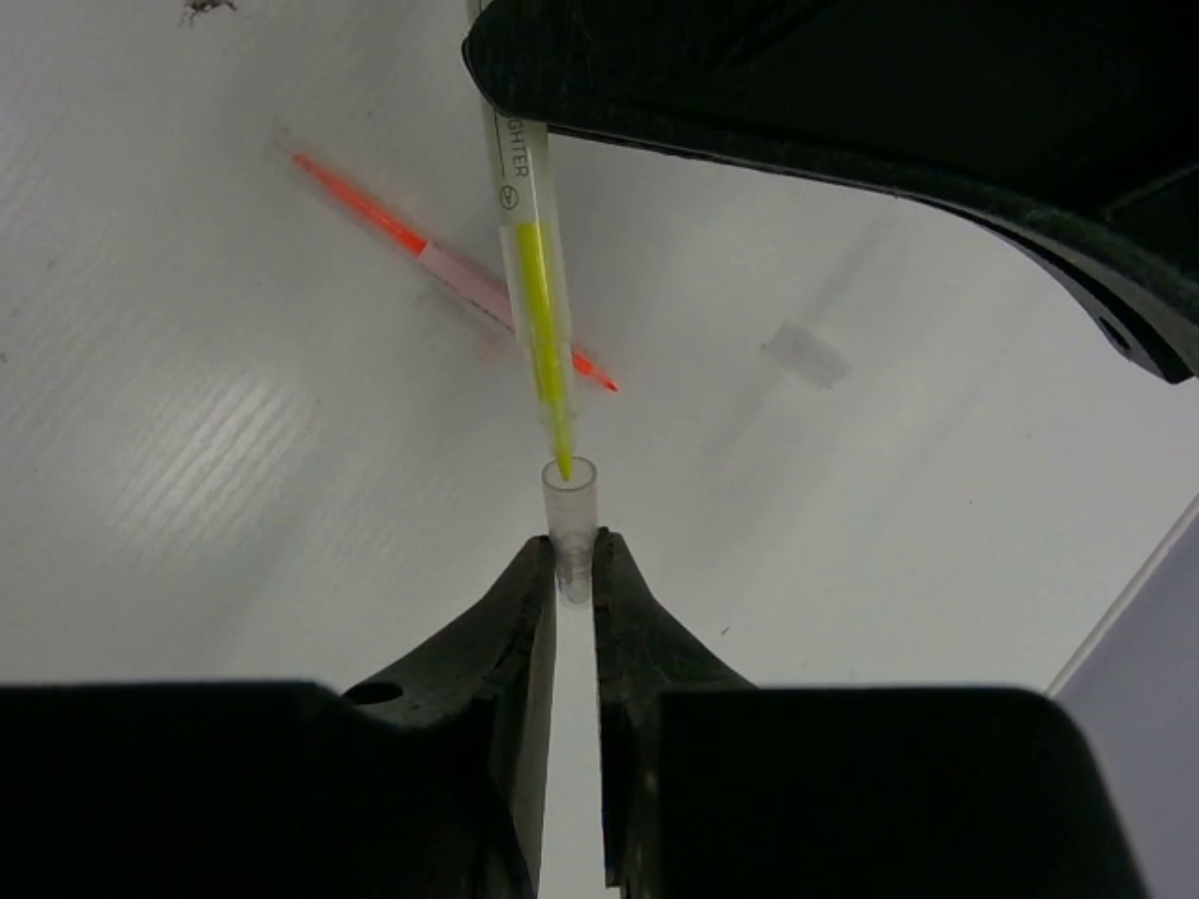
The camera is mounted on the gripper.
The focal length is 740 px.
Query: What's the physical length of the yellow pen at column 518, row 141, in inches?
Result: 2.3 in, roughly.
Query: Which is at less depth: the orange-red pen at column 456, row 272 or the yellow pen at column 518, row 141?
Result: I'd say the yellow pen.
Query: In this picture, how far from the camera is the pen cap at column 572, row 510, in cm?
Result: I'd estimate 13.3 cm.
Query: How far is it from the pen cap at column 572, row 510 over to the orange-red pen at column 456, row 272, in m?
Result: The distance is about 0.145 m.
